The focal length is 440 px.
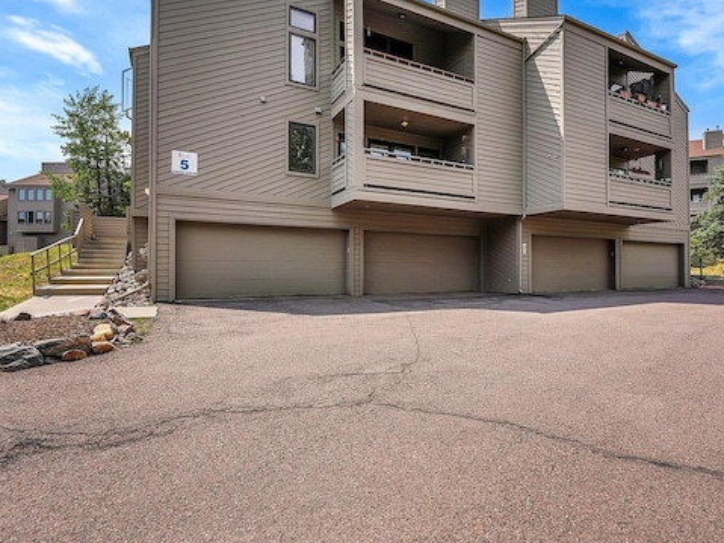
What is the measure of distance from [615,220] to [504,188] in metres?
4.94

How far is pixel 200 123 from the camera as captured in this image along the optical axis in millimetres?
12325

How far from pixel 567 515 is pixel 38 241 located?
52493 millimetres

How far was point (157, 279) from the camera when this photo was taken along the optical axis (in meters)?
11.9

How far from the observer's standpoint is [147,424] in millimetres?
3991

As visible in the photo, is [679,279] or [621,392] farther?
[679,279]

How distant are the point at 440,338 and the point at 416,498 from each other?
184 inches

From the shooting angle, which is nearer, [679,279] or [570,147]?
[570,147]

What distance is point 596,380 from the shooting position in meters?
4.93

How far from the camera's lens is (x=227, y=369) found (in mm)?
5601

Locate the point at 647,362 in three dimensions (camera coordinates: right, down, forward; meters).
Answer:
(3.81, 1.21, 5.66)

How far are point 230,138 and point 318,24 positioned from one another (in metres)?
4.66

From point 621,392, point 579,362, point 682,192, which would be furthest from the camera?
point 682,192

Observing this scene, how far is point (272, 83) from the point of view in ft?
42.9

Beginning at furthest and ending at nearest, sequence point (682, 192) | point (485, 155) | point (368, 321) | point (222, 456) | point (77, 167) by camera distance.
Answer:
1. point (77, 167)
2. point (682, 192)
3. point (485, 155)
4. point (368, 321)
5. point (222, 456)

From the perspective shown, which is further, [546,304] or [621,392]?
[546,304]

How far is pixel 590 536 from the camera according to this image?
2.30m

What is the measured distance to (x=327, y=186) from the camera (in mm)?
13741

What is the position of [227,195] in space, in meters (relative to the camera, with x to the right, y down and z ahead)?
(-3.71, -2.12, 12.55)

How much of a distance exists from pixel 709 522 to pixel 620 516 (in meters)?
0.48

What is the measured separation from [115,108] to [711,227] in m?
33.9

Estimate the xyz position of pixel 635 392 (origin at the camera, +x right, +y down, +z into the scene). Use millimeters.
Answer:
(2895, 1276, 4508)

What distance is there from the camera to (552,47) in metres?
14.0
